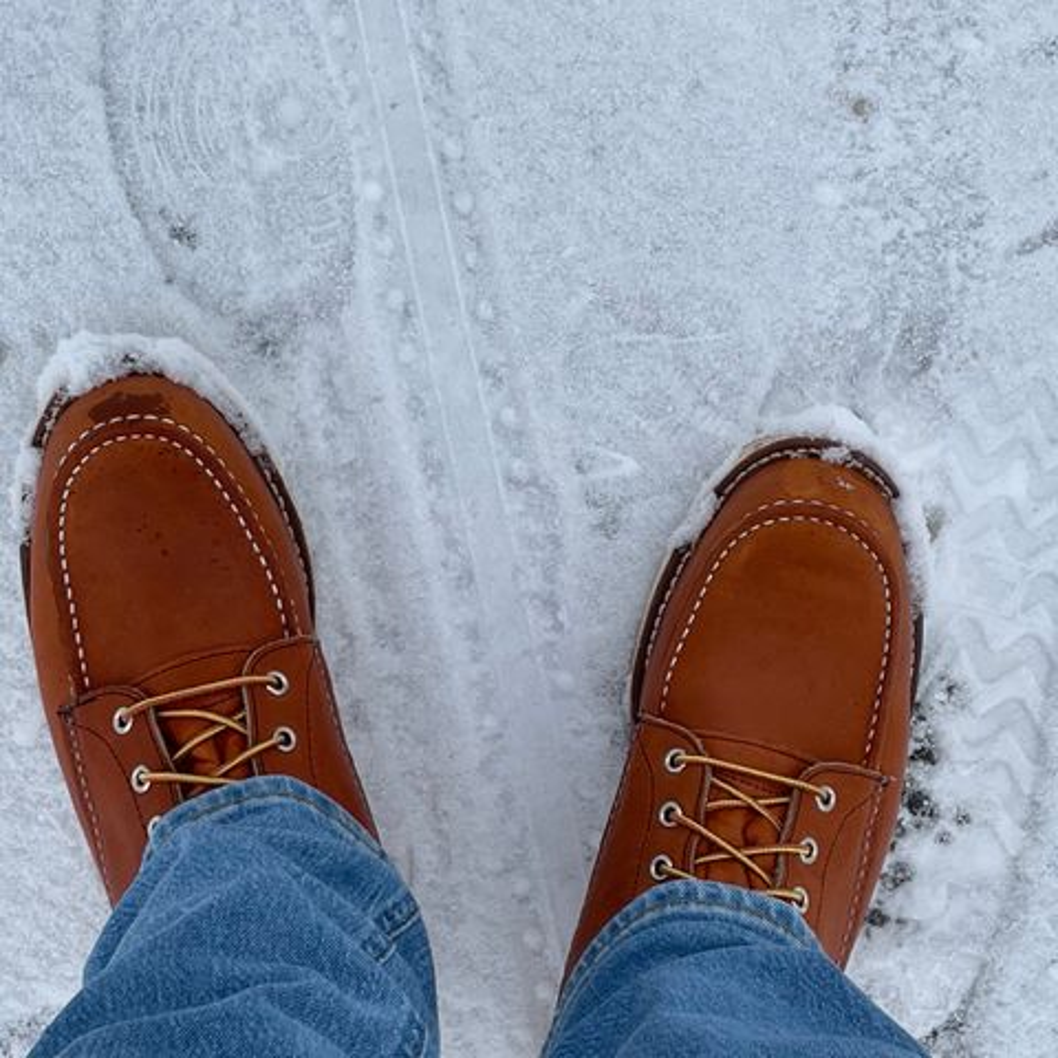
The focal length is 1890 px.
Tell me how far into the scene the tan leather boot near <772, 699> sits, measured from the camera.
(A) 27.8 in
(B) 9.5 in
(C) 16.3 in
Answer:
A
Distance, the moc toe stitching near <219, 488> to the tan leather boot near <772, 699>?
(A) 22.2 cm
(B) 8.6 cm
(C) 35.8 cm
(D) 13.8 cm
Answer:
A
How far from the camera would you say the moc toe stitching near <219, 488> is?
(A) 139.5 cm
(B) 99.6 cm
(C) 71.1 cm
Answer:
C
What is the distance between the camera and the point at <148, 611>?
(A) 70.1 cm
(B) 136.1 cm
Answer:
A
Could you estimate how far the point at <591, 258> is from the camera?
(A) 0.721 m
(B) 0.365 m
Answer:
A
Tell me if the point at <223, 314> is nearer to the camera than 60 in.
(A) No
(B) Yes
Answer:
B
